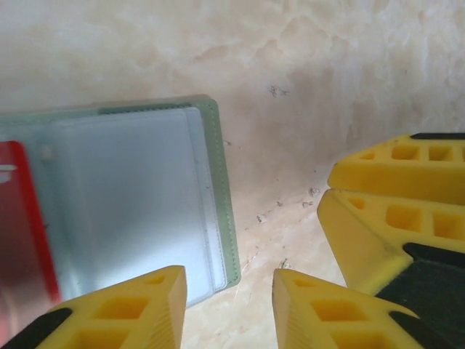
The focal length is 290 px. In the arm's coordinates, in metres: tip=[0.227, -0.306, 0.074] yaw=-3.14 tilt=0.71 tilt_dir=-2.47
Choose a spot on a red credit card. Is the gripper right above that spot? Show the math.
Red credit card: pixel (27, 278)
Where the gripper would land: (169, 244)
Offset right in the picture ≈ -0.057 m
Offset up in the picture ≈ -0.005 m
Picture right, in the arm's axes = (cos(yaw), sin(yaw)) = (cos(-3.14), sin(-3.14)) = (-1.000, -0.002)
Picture up, in the arm's axes = (-sin(yaw), cos(yaw)) = (0.002, -1.000)
Move = offset right × picture right + offset up × picture up = -0.057 × (-1.000, -0.002) + (-0.005) × (0.002, -1.000) = (0.057, 0.005) m
Goal = tip + move = (0.227, -0.306) + (0.057, 0.005) = (0.284, -0.301) m
Distance to move = √(0.057² + 0.005²) = 0.057 m
Lined up (within 0.02 m)? 0.057 ≥ 0.02, so no
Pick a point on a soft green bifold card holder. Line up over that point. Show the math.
Soft green bifold card holder: pixel (131, 183)
Where the gripper would land: (169, 244)
Offset right in the picture ≈ -0.018 m
Offset up in the picture ≈ 0.030 m
Picture right, in the arm's axes = (cos(yaw), sin(yaw)) = (cos(-3.14), sin(-3.14)) = (-1.000, -0.002)
Picture up, in the arm's axes = (-sin(yaw), cos(yaw)) = (0.002, -1.000)
Move = offset right × picture right + offset up × picture up = -0.018 × (-1.000, -0.002) + 0.030 × (0.002, -1.000) = (0.018, -0.030) m
Goal = tip + move = (0.227, -0.306) + (0.018, -0.030) = (0.245, -0.336) m
Distance to move = √(0.018² + (-0.030)²) = 0.035 m
Lined up before moving (within 0.02 m)? 0.035 ≥ 0.02, so no
